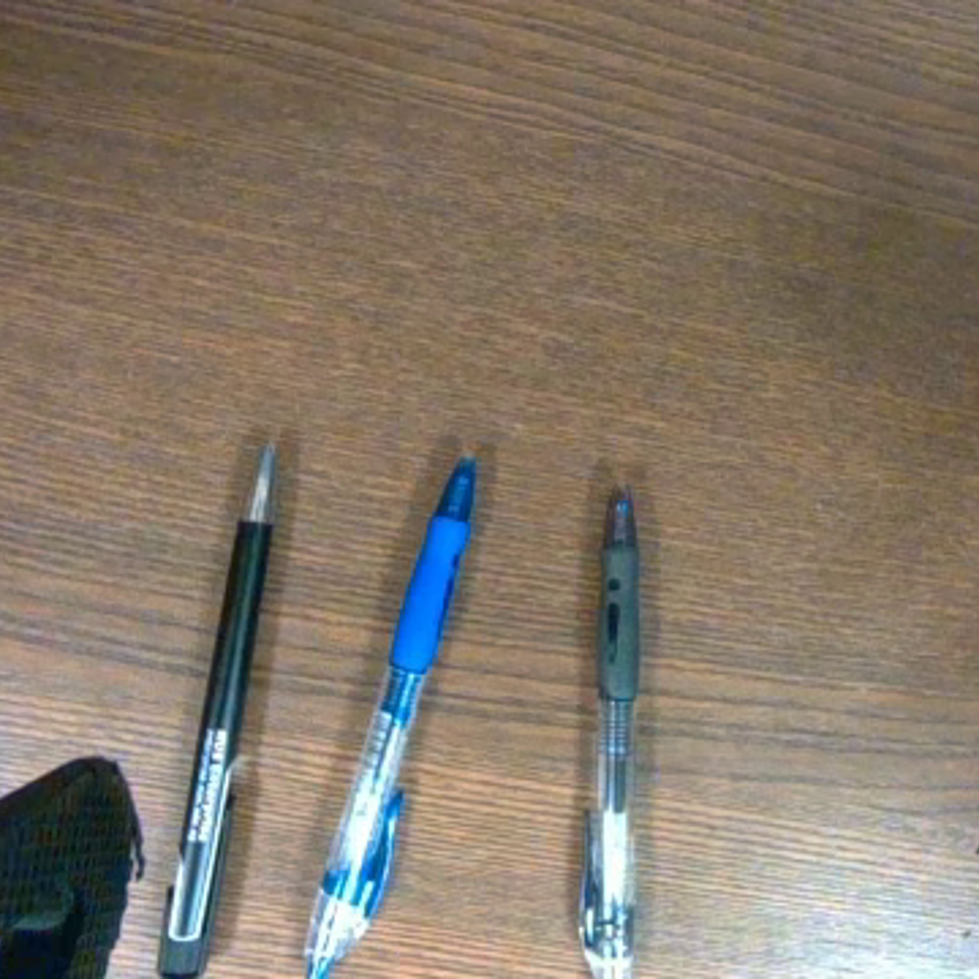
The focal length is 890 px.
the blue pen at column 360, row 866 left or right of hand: left
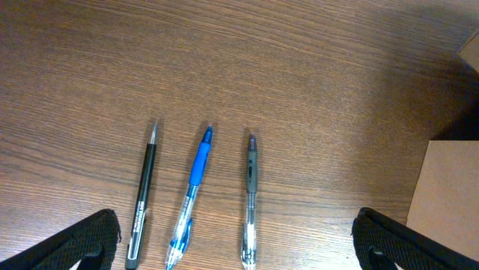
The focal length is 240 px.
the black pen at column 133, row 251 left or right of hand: left
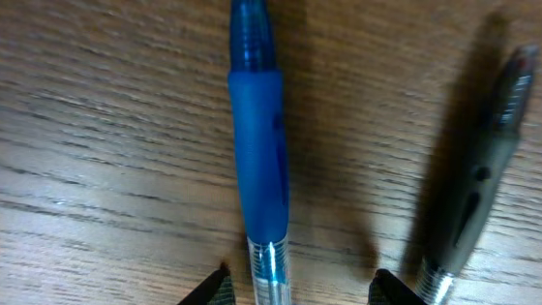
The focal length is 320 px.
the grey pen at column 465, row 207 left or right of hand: right
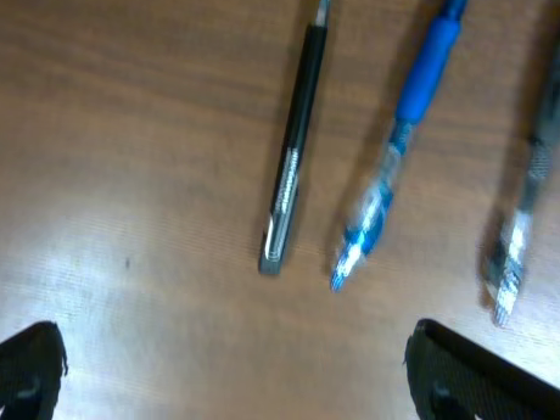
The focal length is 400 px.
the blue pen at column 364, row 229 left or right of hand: right
